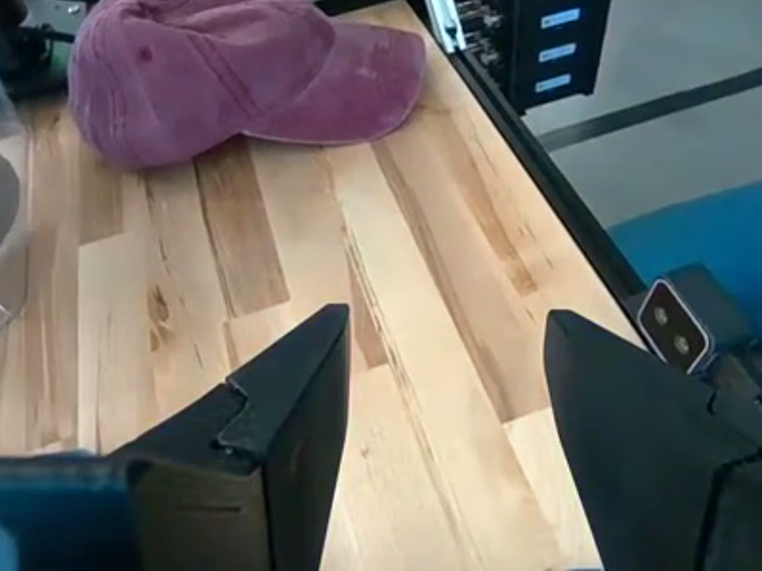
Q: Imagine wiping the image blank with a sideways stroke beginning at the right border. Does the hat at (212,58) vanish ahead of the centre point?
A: no
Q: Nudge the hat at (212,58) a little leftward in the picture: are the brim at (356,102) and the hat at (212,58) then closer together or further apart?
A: further apart
